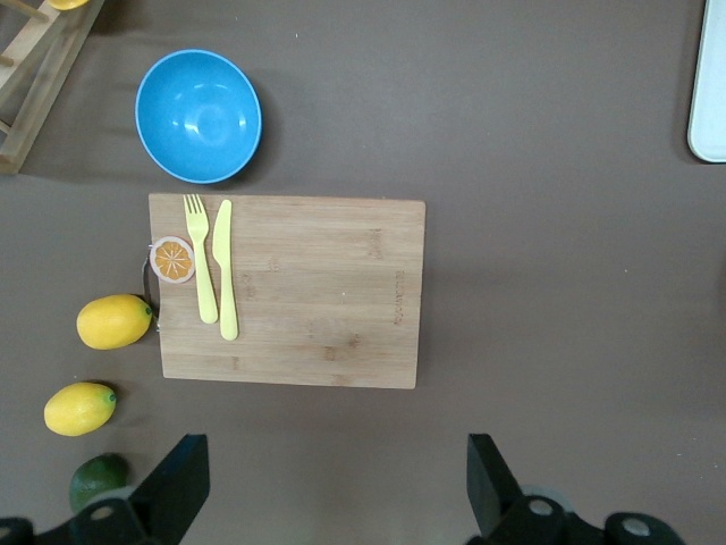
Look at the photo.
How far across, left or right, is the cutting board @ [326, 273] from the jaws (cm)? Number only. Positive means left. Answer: 4
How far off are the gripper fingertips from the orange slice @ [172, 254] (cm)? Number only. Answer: 45
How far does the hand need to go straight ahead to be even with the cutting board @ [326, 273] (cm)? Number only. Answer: 38
